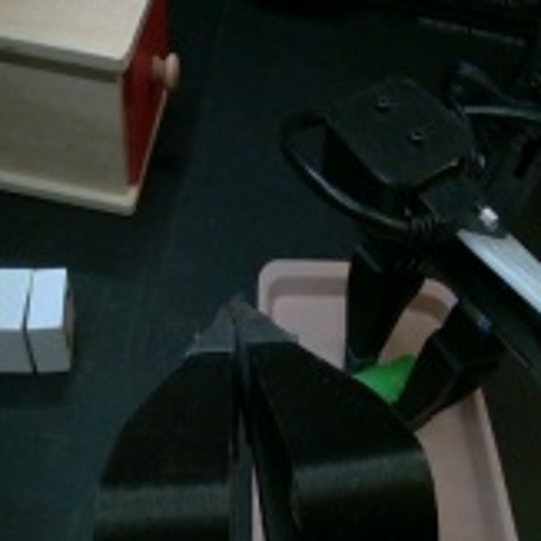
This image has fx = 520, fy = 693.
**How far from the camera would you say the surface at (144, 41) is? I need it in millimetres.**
384 millimetres.

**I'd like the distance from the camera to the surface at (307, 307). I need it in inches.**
15.3 inches.

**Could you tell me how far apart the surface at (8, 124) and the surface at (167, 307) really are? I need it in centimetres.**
16.3 centimetres.

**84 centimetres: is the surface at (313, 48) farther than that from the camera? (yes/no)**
No.

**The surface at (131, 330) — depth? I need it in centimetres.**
35.8 centimetres.

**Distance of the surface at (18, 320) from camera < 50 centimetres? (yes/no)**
Yes.

